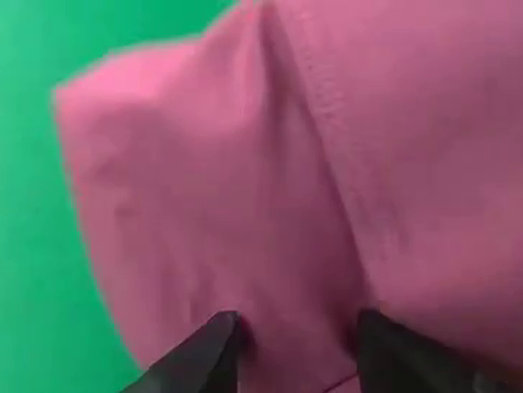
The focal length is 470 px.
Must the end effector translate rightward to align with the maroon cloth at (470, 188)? Yes
